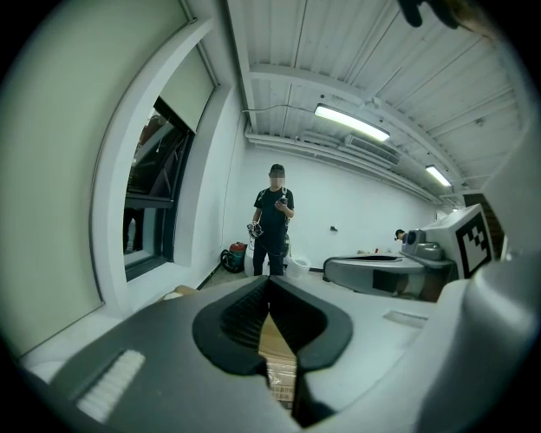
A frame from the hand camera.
Estimate the true distance between the spot at pixel (264, 116) and the person near (273, 221).
=> 2.02 m
Estimate the true distance between the spot at pixel (333, 230) and the spot at pixel (370, 168).
=> 1.62 m
Estimate the true distance between the spot at pixel (321, 244) and the spot at pixel (250, 266).
=> 1.62 m
Estimate the true distance between the spot at pixel (201, 147) and the spot at pixel (299, 159).
=> 2.09 m
Looking at this photo, is the person near (273, 221) or the spot at pixel (264, 116) farther from where the picture was taken?
=> The spot at pixel (264, 116)
